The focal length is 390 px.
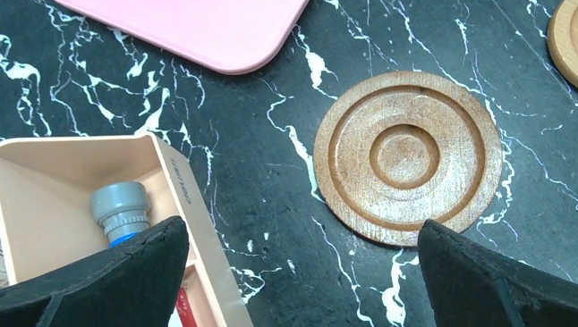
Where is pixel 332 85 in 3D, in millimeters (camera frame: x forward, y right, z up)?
(261, 29, 52)

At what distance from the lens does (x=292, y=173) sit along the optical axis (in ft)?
0.81

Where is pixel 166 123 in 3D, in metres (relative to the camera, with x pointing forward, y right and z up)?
(0.278, -0.086, 0.028)

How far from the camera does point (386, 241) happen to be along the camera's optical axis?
0.21 metres

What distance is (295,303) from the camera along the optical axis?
0.730 feet

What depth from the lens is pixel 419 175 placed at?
225 millimetres

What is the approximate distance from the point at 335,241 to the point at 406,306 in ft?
0.18

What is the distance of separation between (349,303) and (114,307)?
0.15 metres

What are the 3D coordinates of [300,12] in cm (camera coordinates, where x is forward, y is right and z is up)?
(27.3, 0.8, 10.5)

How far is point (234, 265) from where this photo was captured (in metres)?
0.24

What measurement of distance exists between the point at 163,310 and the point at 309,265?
11.7 cm

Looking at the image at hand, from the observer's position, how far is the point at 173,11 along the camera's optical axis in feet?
1.00

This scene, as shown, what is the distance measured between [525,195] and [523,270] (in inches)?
5.75

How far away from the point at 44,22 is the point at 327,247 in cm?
29.9

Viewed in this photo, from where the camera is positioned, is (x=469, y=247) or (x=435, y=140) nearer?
(x=469, y=247)

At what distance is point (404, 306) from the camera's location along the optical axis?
20.9 cm

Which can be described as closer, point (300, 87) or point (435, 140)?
point (435, 140)

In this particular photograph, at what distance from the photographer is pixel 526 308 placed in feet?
0.24

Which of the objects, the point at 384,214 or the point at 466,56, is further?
the point at 466,56

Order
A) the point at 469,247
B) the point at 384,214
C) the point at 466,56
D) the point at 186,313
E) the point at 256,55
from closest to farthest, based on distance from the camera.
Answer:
the point at 469,247 → the point at 186,313 → the point at 384,214 → the point at 466,56 → the point at 256,55

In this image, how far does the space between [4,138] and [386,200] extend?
288mm

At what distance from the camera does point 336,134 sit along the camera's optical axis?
23.9 cm

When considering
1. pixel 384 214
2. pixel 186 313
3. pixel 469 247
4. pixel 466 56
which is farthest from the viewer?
pixel 466 56
